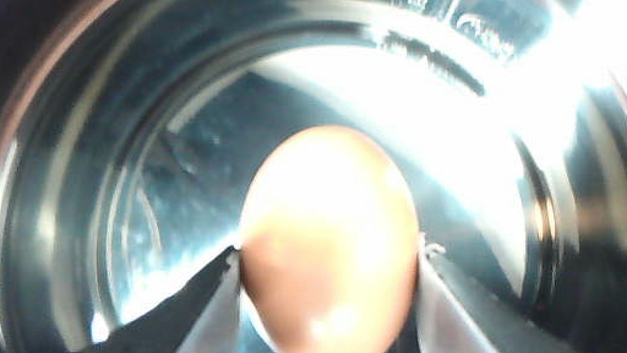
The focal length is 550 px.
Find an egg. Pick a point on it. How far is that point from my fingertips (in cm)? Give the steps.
Where the fingertips would meet: pixel (336, 259), depth ≈ 13.4 cm
Egg: pixel (328, 221), depth ≈ 11.9 cm
Ahead = object depth - fingertip depth = 11.9 - 13.4 = -1.5 cm
Right of the fingertips ≈ -0.2 cm
Down from the fingertips ≈ -1.1 cm
Straight-line distance = √(ahead² + right² + down²) = √((-1.5)² + (-0.2)² + (-1.1)²) = 1.9 cm
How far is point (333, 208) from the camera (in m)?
0.120
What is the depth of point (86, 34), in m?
0.147
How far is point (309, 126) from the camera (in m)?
0.175
